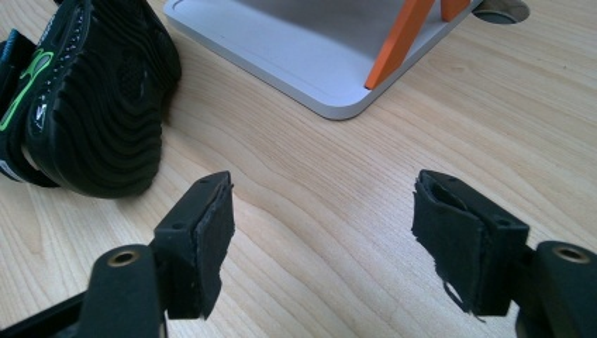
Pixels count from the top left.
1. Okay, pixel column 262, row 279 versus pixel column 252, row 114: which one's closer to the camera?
pixel column 262, row 279
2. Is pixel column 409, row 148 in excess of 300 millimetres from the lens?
No.
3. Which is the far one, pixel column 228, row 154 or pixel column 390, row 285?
It's pixel column 228, row 154.
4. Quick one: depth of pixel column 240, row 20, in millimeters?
Roughly 285 millimetres from the viewpoint.
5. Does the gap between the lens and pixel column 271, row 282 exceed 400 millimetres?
No.
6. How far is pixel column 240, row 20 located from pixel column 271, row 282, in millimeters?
Close to 237 millimetres.
